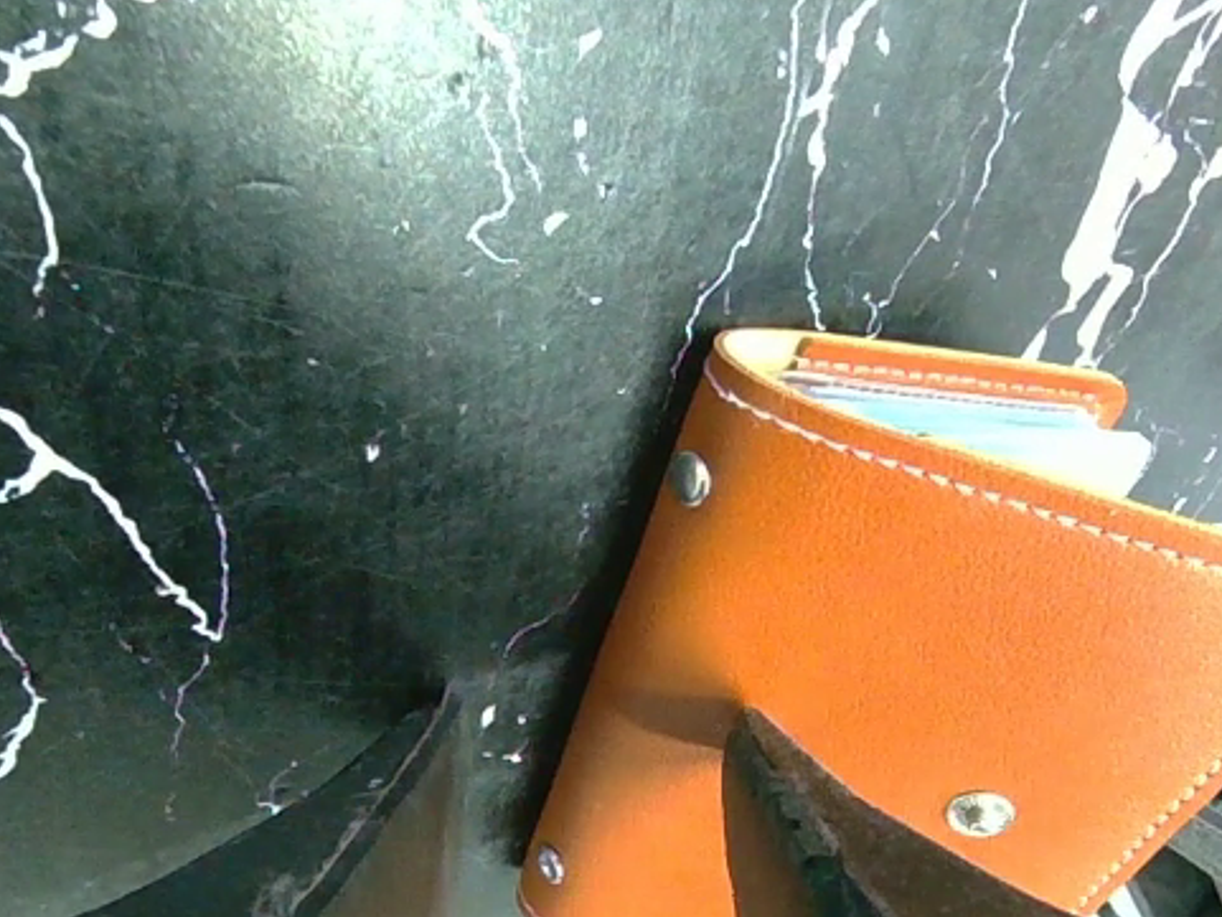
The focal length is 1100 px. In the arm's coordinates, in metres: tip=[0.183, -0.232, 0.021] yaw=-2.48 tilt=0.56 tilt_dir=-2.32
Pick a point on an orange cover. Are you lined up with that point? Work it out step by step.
Orange cover: at (1027, 641)
Where the gripper would land: (572, 699)
Error right in the picture ≈ 0.042 m
Error up in the picture ≈ 0.020 m
Picture right, in the arm's axes = (cos(yaw), sin(yaw)) = (cos(-2.48), sin(-2.48)) = (-0.789, -0.614)
Picture up, in the arm's axes = (-sin(yaw), cos(yaw)) = (0.614, -0.789)
Move = error right × picture right + error up × picture up = 0.042 × (-0.789, -0.614) + 0.020 × (0.614, -0.789) = (-0.021, -0.042) m
New position = tip + move = (0.183, -0.232) + (-0.021, -0.042) = (0.162, -0.274) m
Distance to move = √((-0.021)² + (-0.042)²) = 0.047 m
Lined up (within 0.02 m)? 0.047 ≥ 0.02, so no
